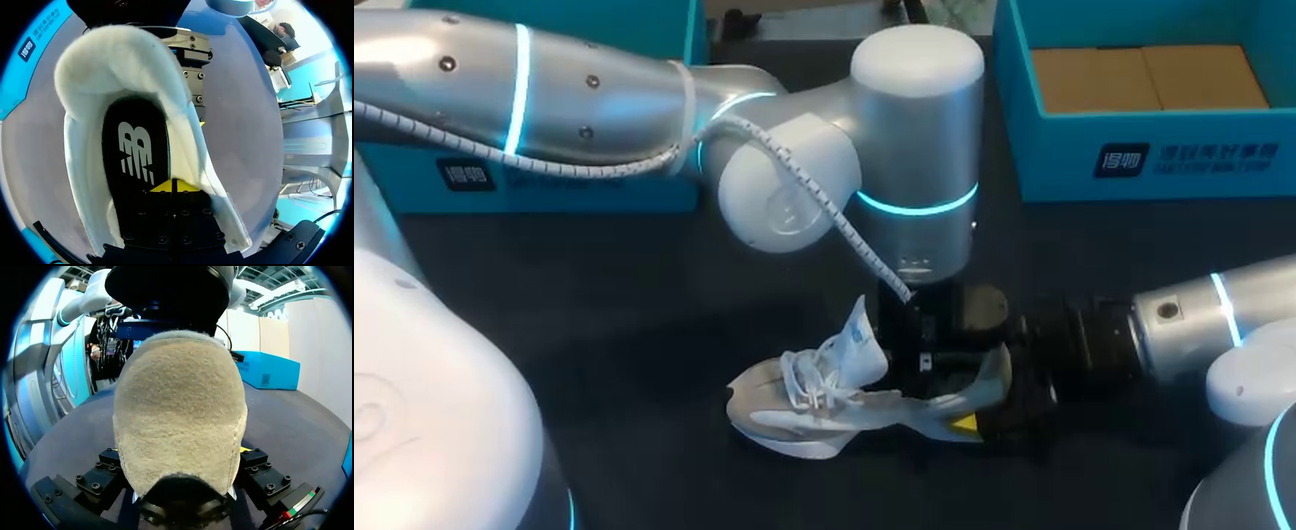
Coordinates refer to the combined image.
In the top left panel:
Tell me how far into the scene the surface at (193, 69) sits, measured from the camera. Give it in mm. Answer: I'd say 83 millimeters.
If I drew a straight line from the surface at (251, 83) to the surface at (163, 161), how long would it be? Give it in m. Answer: Best guess: 0.239 meters.
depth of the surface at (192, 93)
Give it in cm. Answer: 8.7 centimeters, roughly.
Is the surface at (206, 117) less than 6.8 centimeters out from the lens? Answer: no
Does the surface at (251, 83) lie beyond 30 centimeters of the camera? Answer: no
